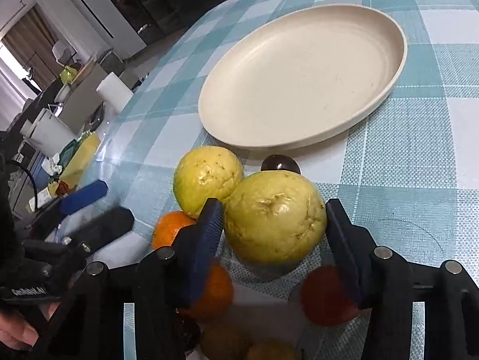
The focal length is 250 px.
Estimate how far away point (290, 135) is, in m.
0.184
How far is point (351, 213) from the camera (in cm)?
13.3
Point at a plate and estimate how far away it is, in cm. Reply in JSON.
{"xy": [307, 75], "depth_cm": 21.8}
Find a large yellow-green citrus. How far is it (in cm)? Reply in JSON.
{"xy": [208, 172], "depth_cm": 14.2}
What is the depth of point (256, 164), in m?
0.186
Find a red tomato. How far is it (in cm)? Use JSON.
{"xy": [327, 306], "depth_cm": 8.7}
